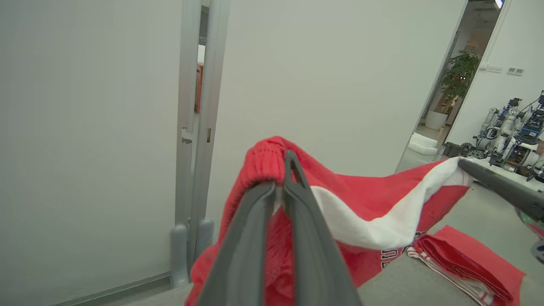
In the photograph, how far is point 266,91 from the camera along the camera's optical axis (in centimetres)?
48.9

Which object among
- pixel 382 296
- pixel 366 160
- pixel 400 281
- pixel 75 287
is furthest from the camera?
pixel 366 160

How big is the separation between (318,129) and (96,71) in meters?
0.52

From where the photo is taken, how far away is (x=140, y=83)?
0.37 meters

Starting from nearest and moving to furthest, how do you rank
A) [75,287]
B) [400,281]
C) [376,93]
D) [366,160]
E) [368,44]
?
1. [400,281]
2. [75,287]
3. [368,44]
4. [376,93]
5. [366,160]

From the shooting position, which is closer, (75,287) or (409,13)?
(75,287)

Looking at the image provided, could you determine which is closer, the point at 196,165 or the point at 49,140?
the point at 49,140

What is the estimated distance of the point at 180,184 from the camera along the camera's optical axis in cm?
47.6

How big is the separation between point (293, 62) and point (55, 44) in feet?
1.41

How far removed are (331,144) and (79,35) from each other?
630 millimetres

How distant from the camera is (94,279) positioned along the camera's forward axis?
457mm

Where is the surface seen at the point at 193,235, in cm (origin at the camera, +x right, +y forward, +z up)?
(-20.9, 54.6, -24.0)

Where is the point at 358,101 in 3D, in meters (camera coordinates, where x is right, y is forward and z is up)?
(0.271, 0.651, 0.140)

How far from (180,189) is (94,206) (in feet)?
0.54

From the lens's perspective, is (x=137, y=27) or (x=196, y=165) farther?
(x=196, y=165)

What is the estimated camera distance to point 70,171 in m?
0.36

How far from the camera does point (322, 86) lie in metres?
0.56

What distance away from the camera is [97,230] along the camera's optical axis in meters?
0.42

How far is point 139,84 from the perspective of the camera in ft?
1.20

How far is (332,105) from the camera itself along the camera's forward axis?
60.4 cm

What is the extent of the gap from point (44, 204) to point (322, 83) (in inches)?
25.82

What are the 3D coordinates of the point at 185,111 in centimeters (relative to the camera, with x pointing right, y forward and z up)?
(-17.7, 42.2, 6.9)

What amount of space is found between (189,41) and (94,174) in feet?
1.02
